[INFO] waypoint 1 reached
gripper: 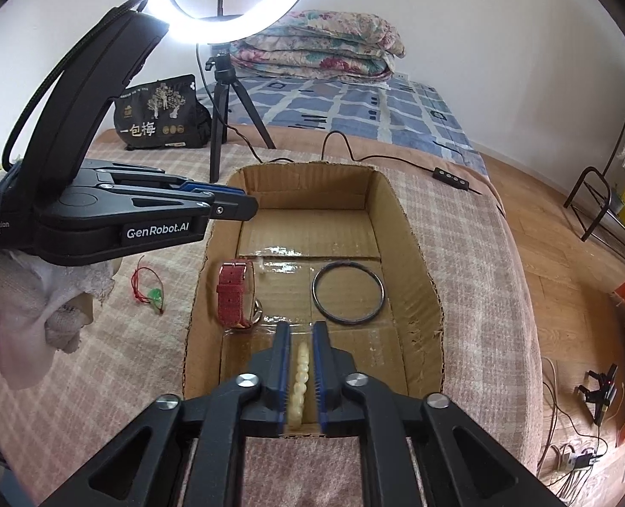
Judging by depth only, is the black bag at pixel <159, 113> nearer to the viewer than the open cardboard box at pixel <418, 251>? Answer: No.
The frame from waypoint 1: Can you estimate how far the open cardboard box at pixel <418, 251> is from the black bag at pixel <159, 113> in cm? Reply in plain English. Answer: Around 50.1 centimeters, point to point.
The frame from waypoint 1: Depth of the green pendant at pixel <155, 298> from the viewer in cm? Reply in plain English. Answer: 23.1 centimeters, roughly.
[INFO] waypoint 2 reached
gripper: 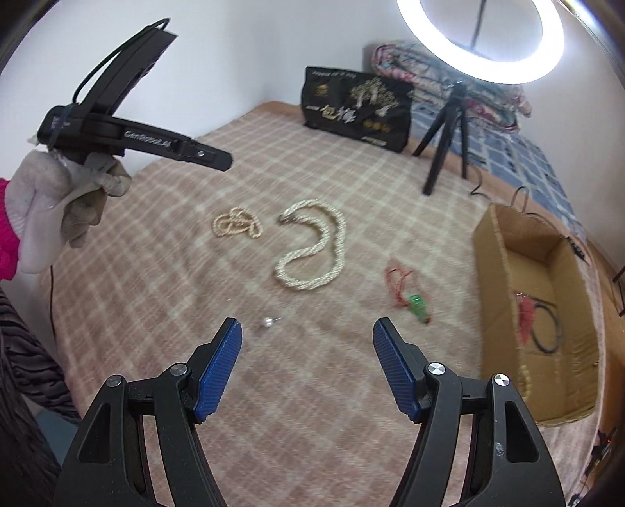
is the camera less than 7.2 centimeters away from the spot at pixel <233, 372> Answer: No.
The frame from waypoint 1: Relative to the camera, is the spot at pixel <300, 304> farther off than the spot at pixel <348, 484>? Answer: Yes.
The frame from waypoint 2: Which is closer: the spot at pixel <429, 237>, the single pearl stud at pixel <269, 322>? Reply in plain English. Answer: Pretty sure it's the single pearl stud at pixel <269, 322>.
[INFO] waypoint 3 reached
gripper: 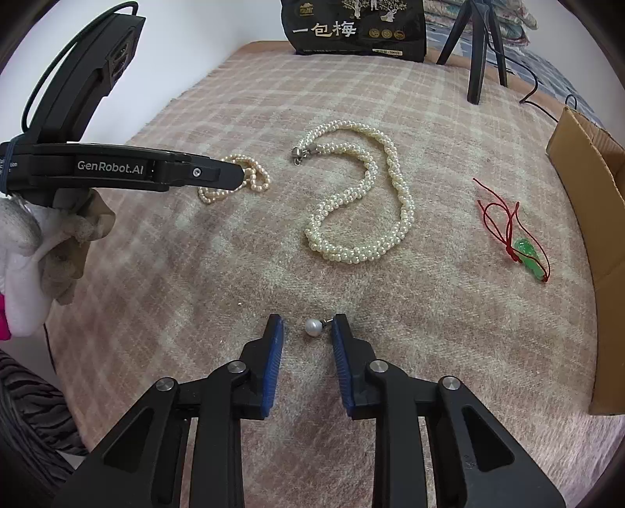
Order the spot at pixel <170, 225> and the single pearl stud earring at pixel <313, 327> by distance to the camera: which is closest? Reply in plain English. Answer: The single pearl stud earring at pixel <313, 327> is closest.
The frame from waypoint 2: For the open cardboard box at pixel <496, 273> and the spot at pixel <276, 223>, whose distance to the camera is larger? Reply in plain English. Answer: The spot at pixel <276, 223> sits farther back.
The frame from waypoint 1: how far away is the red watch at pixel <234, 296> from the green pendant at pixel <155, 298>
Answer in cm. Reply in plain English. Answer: Best guess: 11.7 centimeters.
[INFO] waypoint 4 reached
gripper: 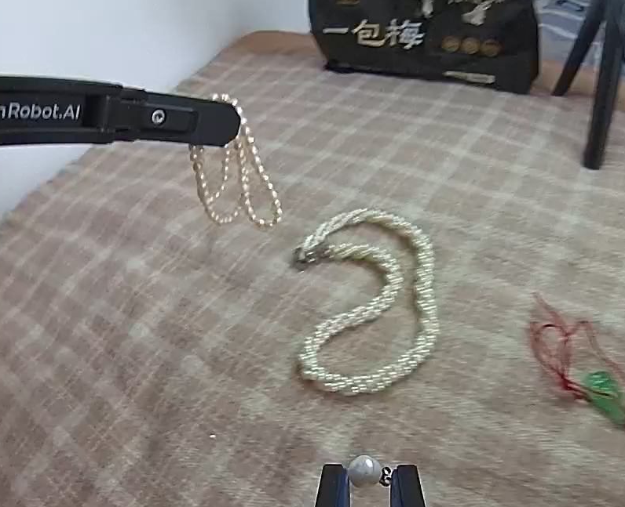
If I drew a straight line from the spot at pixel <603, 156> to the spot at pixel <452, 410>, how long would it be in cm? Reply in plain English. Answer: About 25.3 centimeters, straight-line.
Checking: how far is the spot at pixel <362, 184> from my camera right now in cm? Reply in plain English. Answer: Close to 33.2 centimeters.
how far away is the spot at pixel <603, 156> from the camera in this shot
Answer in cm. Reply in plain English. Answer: Estimated at 31.9 centimeters.
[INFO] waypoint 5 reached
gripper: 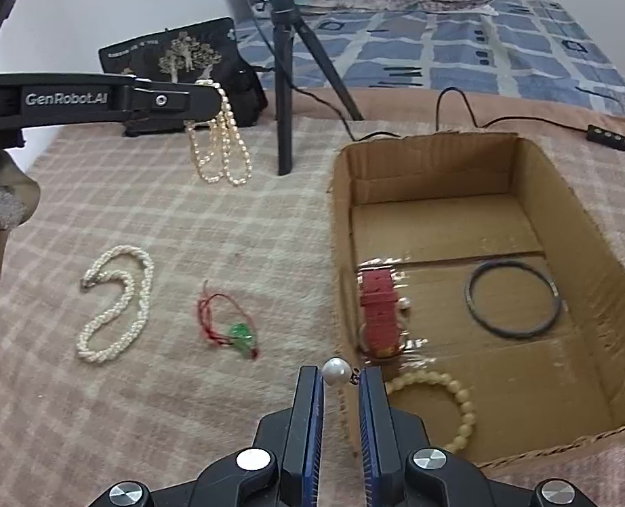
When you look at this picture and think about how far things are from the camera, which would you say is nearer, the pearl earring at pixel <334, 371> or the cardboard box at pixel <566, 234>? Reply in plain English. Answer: It looks like the pearl earring is nearer.
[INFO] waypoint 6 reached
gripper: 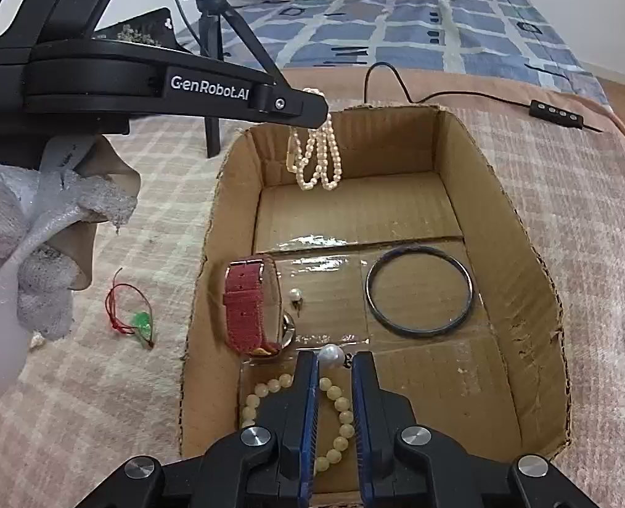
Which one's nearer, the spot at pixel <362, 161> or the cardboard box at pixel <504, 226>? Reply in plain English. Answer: The cardboard box at pixel <504, 226>.
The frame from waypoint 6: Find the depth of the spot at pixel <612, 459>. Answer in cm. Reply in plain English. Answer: Estimated at 14.1 centimeters.
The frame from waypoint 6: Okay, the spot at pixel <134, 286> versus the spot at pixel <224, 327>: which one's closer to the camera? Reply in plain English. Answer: That's the spot at pixel <224, 327>.
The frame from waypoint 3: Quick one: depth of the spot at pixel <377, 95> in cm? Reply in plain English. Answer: Close to 20.0 centimeters.
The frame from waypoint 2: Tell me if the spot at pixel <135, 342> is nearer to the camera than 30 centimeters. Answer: Yes.
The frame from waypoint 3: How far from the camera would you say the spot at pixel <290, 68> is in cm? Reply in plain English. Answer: Somewhere near 27.5 centimeters.
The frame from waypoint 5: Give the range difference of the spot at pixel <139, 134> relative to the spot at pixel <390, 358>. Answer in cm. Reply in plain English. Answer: The spot at pixel <139, 134> is farther by 32.1 centimeters.
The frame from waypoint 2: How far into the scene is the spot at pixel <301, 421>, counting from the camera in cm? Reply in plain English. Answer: Its depth is about 15.4 centimeters.
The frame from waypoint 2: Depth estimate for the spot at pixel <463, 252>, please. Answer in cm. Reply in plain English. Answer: Depth: 25.6 centimeters.
